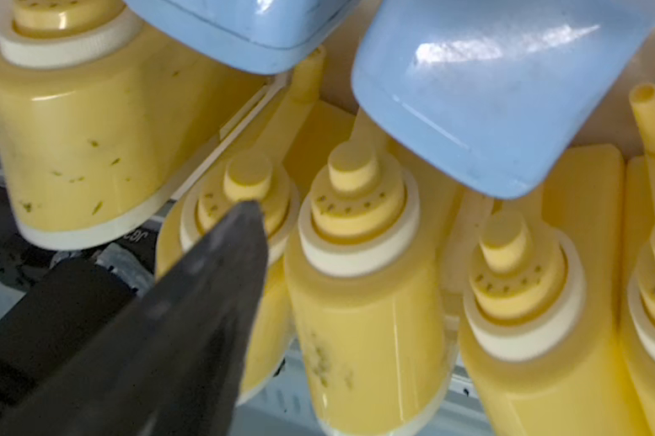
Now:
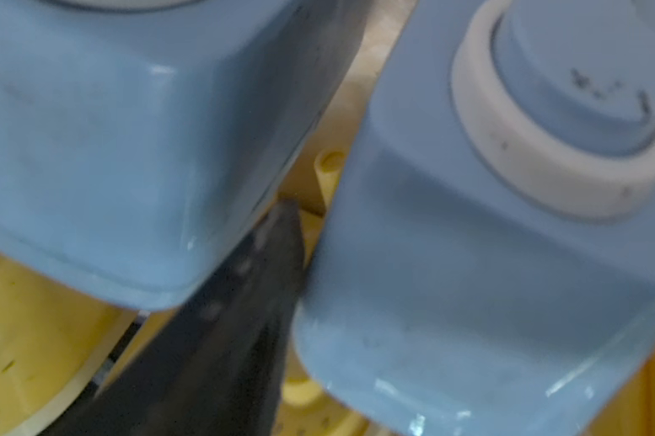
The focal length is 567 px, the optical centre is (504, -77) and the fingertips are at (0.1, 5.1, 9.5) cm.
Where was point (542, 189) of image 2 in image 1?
out of view
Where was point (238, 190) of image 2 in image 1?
out of view
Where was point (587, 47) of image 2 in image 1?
out of view
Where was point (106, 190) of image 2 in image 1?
out of view
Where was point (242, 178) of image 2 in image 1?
out of view
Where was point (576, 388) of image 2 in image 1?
[563, 98]
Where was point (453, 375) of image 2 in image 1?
[475, 88]
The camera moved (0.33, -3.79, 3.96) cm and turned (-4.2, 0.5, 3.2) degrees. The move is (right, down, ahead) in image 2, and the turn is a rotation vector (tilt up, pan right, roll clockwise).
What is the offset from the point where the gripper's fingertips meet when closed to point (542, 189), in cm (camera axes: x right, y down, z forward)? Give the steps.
In image 1: out of view, so can't triangulate
Estimated depth ≈ 7.2 cm
Right of the camera ≈ 0.5 cm
Down from the camera ≈ 3.2 cm
Offset = (right, down, depth) - fingertips = (0.5, 3.2, 7.2) - (0.1, 5.1, 9.5) = (0.4, -1.9, -2.3) cm
Would closing now pinch that exact spot? no
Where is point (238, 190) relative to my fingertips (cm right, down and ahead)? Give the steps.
In image 1: out of view, so can't triangulate
Estimated depth ≈ 9.9 cm
Right of the camera ≈ -4.6 cm
Down from the camera ≈ 4.4 cm
Offset = (right, down, depth) - fingertips = (-4.6, 4.4, 9.9) - (0.1, 5.1, 9.5) = (-4.7, -0.7, 0.4) cm
Would closing now pinch that exact spot? maybe
